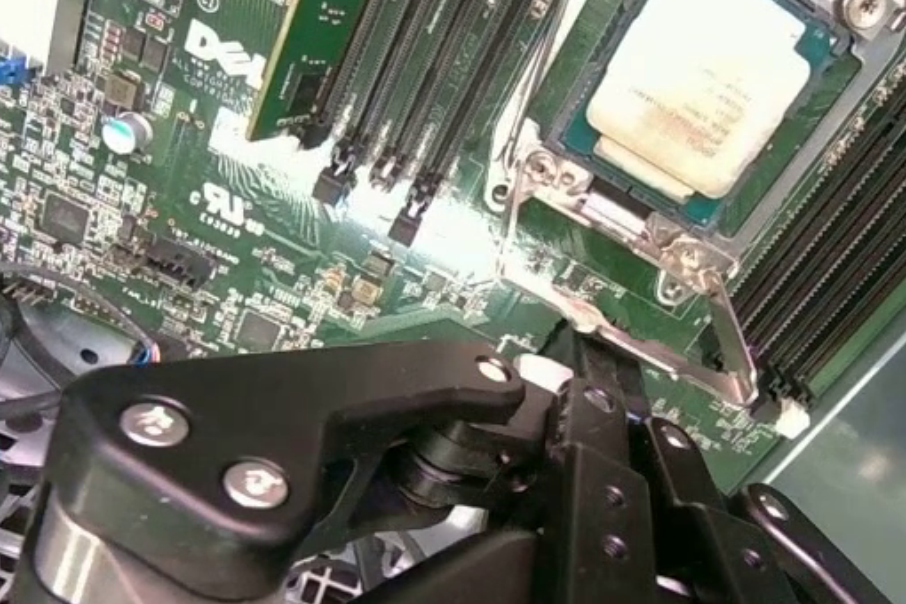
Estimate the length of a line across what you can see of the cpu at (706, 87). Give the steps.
True size ≈ 4.3 cm
Endpoints: (625, 34), (774, 132)
Size in pixels = √((774 − 625)² + (132 − 34)²) = 178 px
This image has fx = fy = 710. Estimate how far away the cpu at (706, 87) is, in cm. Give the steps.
Distance = focal length × true size / size in pixels = 710 × 4.3 / 178 = 17.2 cm
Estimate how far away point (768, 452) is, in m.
0.237
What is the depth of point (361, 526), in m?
0.099
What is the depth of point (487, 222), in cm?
19.3
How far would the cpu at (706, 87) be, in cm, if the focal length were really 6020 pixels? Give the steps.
Distance = focal length × true size / size in pixels = 6020 × 4.3 / 178 = 145.4 cm
